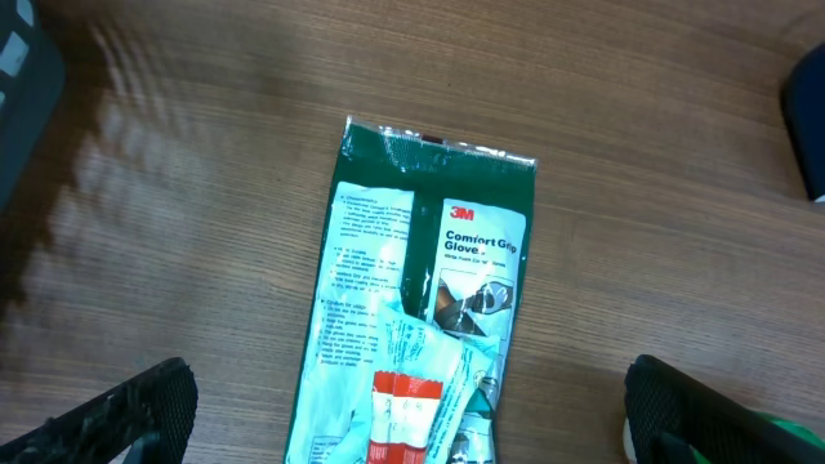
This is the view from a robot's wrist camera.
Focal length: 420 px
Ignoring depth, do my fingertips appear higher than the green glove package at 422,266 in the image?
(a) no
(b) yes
a
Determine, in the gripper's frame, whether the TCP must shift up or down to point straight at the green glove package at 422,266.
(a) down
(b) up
a
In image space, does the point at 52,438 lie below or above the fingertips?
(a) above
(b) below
b
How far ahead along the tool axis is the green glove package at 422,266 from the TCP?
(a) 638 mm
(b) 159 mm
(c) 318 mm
b
